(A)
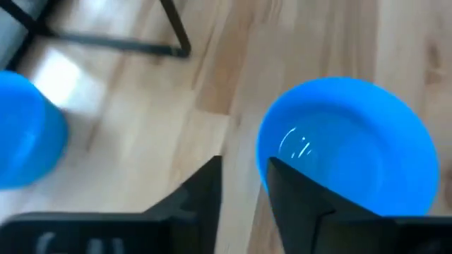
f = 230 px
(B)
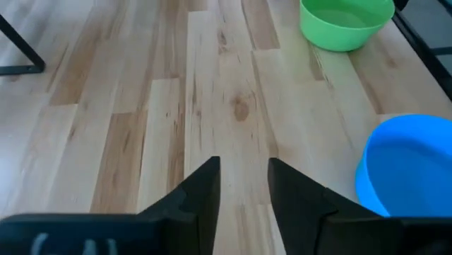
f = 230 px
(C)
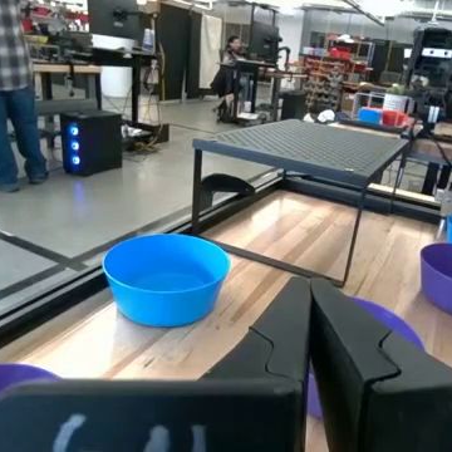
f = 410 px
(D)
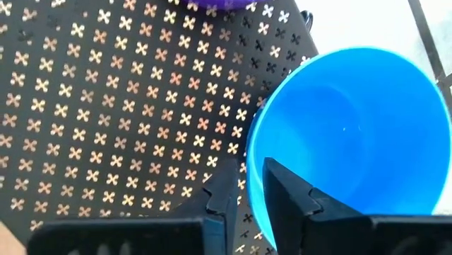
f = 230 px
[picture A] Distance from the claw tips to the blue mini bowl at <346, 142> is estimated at 126 millimetres.
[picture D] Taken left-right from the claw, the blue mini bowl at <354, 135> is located 107 millimetres right.
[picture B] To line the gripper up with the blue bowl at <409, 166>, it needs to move 170 millimetres right.
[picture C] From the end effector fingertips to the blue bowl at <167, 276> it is 343 millimetres.
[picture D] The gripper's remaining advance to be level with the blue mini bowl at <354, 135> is 104 millimetres.
